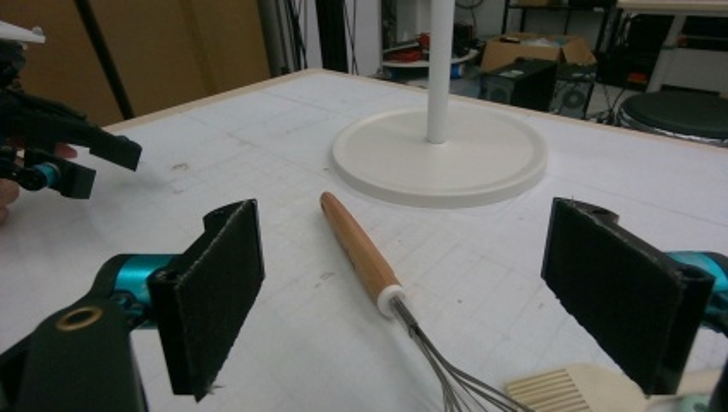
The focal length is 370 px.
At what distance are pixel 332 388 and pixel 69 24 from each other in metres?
1.964

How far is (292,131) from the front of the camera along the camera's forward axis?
0.452 m

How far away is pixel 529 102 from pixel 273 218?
1.662 metres

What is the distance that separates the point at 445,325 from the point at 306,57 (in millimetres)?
1581

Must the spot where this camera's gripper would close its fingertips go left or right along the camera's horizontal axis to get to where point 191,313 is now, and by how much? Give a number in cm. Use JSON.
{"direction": "left", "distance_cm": 4.0}

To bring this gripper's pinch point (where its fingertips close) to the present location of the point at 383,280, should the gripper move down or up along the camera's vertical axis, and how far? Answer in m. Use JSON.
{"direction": "down", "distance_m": 0.034}

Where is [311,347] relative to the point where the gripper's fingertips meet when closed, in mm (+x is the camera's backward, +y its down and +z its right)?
(-83, 68, -37)

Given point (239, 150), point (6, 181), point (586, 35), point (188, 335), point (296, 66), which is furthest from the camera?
point (586, 35)

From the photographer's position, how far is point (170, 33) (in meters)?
1.745

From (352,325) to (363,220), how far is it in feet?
0.326

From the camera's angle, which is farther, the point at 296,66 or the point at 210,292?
the point at 296,66

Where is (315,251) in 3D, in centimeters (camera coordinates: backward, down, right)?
(-26.0, 3.2, -3.5)

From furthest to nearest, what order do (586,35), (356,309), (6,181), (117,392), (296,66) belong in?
(586,35)
(296,66)
(6,181)
(356,309)
(117,392)

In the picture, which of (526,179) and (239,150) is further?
(239,150)

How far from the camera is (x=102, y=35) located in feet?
5.182

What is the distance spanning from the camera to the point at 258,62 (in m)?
2.110

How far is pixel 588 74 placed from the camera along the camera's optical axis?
1563mm

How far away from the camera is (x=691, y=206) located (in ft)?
0.903

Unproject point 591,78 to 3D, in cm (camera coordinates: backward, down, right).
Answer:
(-154.7, -53.1, 94.8)

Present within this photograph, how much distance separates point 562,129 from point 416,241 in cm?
25.5

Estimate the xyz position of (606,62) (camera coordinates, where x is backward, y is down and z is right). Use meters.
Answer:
(-2.507, -0.966, 1.642)

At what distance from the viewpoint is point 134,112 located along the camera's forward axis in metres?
1.765

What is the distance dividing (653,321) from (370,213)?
234 mm

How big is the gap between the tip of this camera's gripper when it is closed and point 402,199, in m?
0.190

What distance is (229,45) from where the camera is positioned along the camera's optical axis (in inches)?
76.98

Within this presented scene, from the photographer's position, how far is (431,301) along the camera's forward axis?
0.216 m

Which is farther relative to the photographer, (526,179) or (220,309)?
(526,179)
